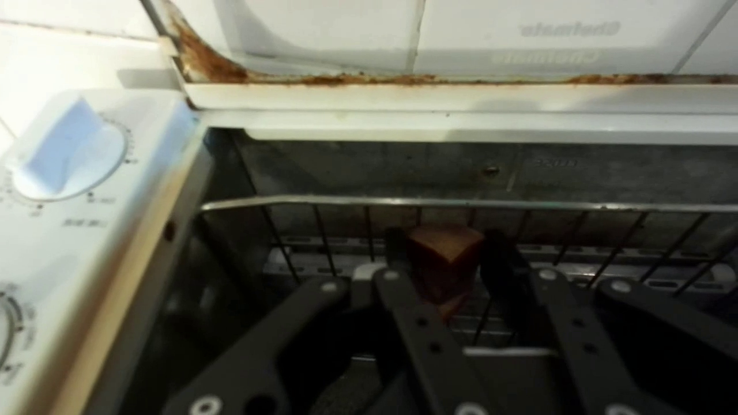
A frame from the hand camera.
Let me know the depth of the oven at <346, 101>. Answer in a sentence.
The oven at <346, 101> has a depth from the camera of 16.9 centimetres.

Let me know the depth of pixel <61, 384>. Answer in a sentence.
Pixel <61, 384> has a depth from the camera of 11.6 centimetres.

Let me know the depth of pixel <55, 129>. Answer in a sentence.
Pixel <55, 129> has a depth from the camera of 14.6 centimetres.

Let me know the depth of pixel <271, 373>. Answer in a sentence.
Pixel <271, 373> has a depth from the camera of 8.7 centimetres.

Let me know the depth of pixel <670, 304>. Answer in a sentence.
Pixel <670, 304> has a depth from the camera of 11.1 centimetres.

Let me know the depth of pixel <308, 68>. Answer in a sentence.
Pixel <308, 68> has a depth from the camera of 19.2 centimetres.

